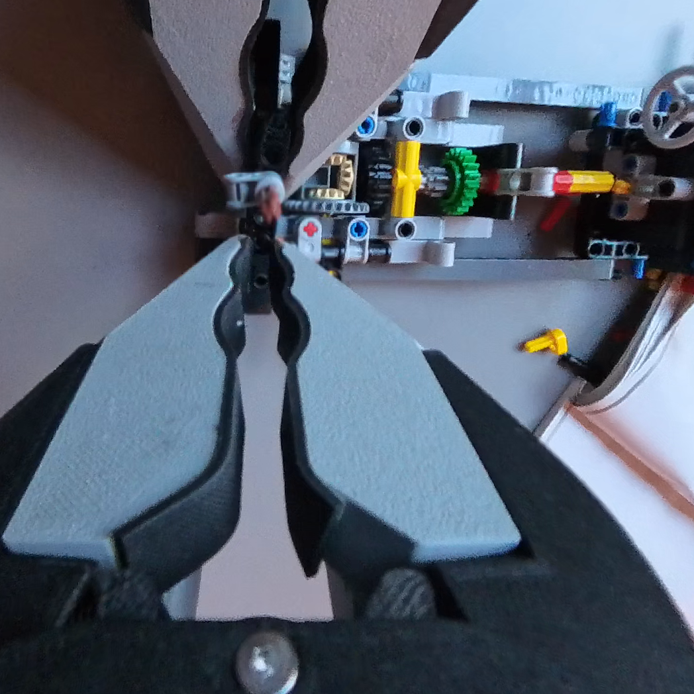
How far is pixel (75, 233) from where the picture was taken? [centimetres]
16 centimetres.
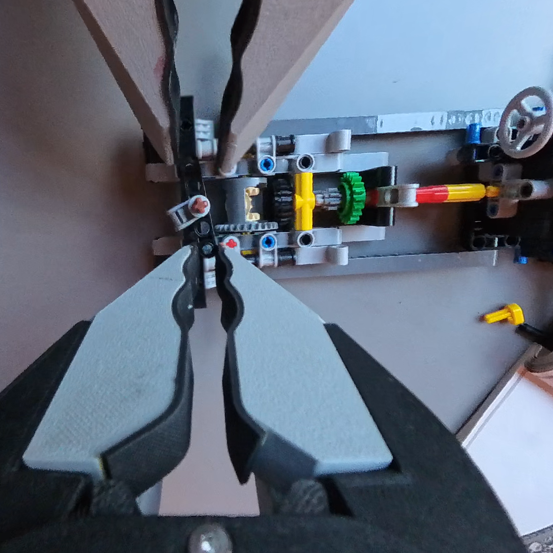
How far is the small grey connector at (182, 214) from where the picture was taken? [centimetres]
14 centimetres.
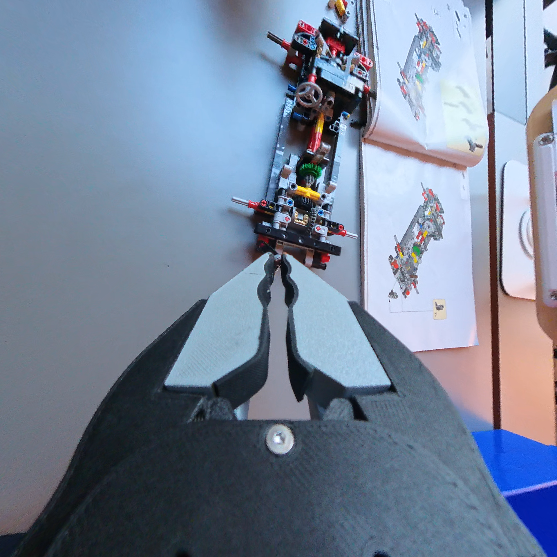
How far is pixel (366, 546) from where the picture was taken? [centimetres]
4 centimetres.
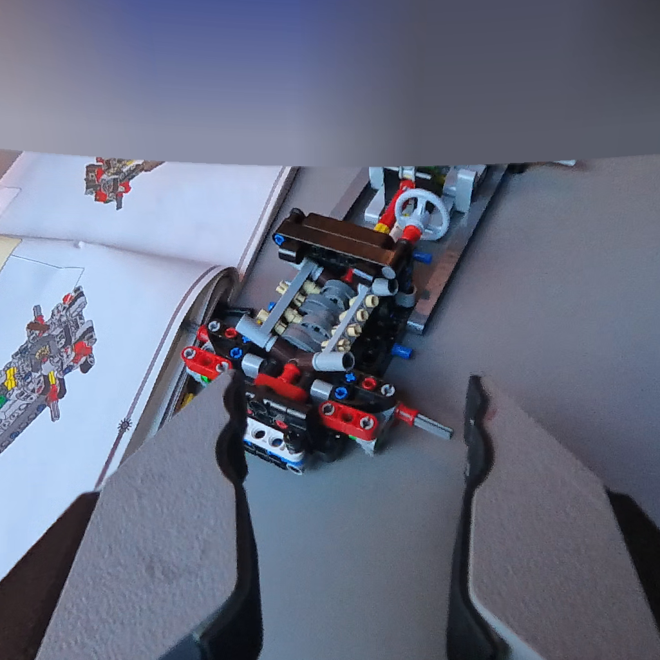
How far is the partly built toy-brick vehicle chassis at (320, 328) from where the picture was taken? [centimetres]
21 centimetres.
